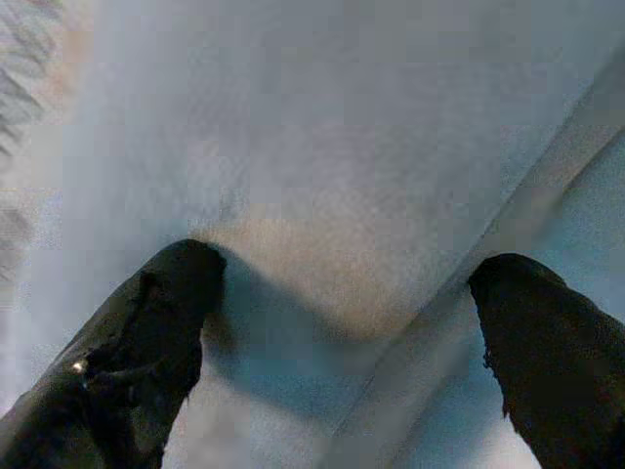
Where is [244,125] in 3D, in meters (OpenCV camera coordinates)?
(-0.013, -0.021, 0.079)

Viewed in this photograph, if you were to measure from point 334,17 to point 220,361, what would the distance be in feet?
0.263

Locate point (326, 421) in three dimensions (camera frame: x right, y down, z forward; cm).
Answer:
(0.4, 4.7, 10.0)

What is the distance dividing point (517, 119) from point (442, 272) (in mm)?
32

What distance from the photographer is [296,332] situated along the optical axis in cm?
9.2

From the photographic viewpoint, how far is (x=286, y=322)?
0.301 feet

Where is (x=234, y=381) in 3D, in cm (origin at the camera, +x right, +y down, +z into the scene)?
(-1.9, 3.7, 10.0)

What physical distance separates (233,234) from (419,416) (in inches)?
2.92

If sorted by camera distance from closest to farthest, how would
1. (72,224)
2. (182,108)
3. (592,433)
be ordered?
1. (592,433)
2. (182,108)
3. (72,224)

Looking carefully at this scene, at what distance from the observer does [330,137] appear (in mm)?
73

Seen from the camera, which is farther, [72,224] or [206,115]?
[72,224]

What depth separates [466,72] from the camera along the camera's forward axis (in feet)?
0.224

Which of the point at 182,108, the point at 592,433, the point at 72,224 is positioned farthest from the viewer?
the point at 72,224

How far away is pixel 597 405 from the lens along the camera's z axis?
0.061 m

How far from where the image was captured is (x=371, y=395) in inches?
3.91

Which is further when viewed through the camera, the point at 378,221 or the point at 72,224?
the point at 72,224

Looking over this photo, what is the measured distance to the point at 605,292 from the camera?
4.19 inches

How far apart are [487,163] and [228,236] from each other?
5.5cm

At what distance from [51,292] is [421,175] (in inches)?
4.04

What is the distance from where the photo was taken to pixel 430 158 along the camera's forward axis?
0.072 meters

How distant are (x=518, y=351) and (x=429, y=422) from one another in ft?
0.154

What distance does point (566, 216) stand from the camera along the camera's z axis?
0.316 ft
